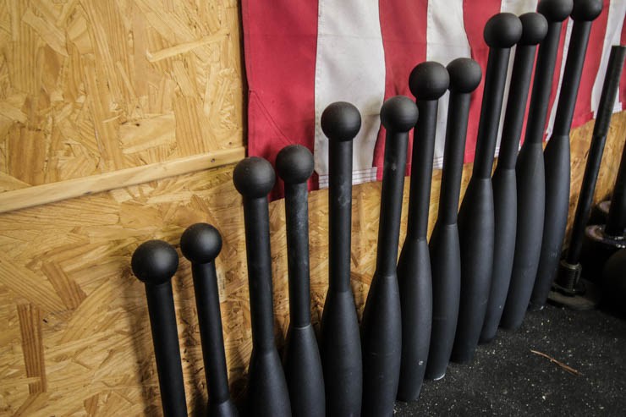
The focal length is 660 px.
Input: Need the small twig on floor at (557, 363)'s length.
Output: 0.098 m
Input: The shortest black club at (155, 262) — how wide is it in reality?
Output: 0.058 m
